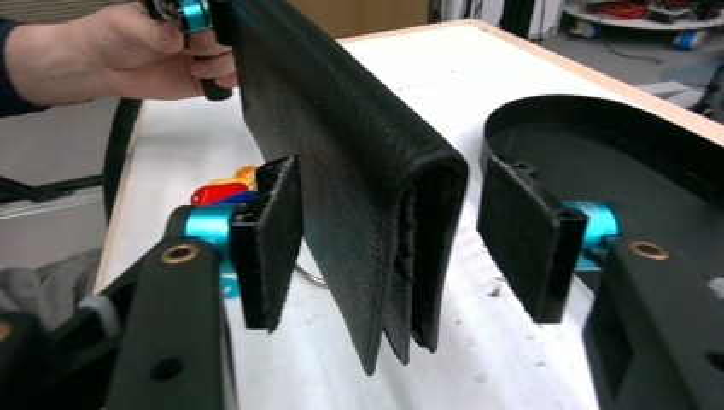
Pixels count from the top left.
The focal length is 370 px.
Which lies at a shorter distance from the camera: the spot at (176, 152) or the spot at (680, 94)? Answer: The spot at (176, 152)
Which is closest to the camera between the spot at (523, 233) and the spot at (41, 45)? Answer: The spot at (523, 233)
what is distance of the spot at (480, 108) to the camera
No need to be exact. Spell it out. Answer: Thirty-nine centimetres
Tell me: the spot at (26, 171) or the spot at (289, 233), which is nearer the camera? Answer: The spot at (289, 233)
